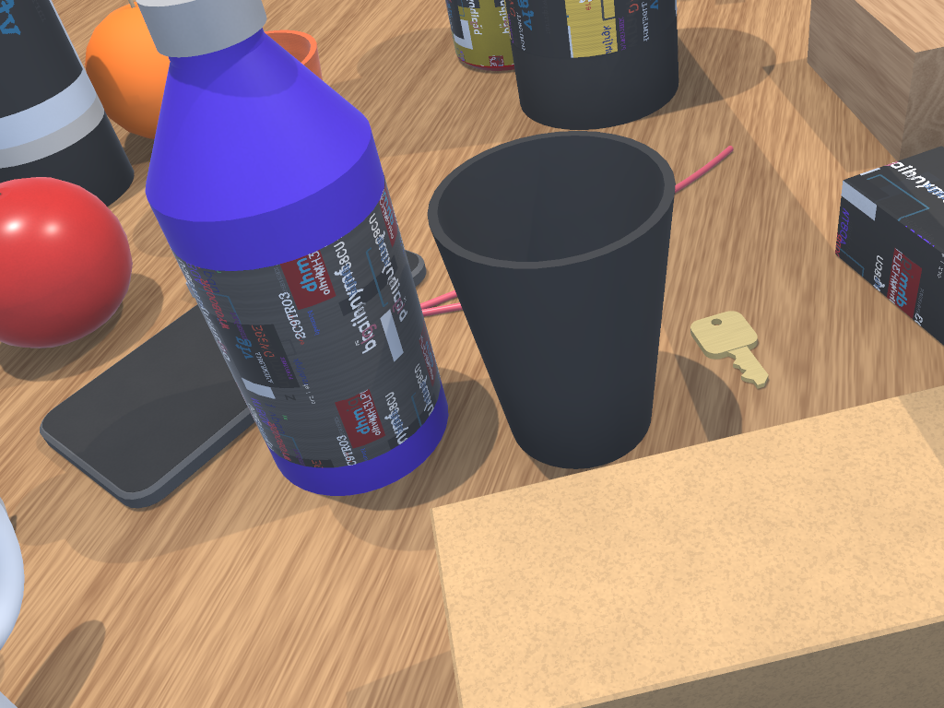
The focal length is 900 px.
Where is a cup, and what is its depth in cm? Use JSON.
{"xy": [568, 312], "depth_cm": 24.5}
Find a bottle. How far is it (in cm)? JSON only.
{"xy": [291, 250], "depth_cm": 24.5}
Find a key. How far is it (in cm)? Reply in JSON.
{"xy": [730, 343], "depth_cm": 32.9}
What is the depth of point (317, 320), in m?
0.26
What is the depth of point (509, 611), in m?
0.20
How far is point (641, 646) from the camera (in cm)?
18.3
